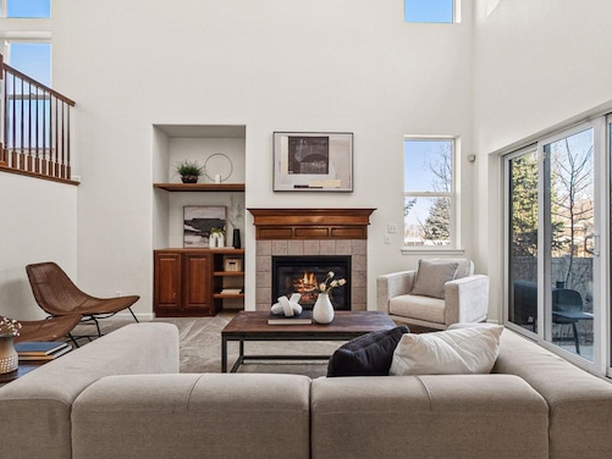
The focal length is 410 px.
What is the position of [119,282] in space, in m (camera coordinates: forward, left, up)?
(5.18, 2.33, -0.66)

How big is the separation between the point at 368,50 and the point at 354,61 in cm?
23

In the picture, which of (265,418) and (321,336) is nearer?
(265,418)

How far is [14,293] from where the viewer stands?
3999 mm

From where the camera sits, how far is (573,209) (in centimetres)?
341

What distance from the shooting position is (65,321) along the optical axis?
11.0ft

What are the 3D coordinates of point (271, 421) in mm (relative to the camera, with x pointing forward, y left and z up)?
(1231, 102, -576)

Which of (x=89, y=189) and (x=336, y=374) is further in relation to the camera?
(x=89, y=189)

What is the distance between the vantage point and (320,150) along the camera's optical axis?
17.1 feet

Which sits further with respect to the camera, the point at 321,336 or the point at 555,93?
the point at 555,93

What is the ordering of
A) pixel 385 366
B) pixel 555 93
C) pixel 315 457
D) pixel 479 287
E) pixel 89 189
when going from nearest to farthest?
pixel 315 457
pixel 385 366
pixel 555 93
pixel 479 287
pixel 89 189

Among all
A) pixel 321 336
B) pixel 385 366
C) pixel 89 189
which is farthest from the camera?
pixel 89 189

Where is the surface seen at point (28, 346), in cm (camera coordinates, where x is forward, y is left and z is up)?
(204, 135, -57)

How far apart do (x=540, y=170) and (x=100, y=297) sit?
5.22m

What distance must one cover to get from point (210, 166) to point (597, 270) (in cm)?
462

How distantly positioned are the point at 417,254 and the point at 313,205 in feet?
4.82

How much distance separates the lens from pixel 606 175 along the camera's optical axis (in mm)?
3014

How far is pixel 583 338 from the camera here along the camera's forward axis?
3309 mm

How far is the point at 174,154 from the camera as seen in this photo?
5789 millimetres

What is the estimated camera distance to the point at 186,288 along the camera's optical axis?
5.22 meters

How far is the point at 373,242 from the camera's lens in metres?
5.19

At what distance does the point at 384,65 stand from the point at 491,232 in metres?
2.50

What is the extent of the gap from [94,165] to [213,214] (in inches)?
61.8
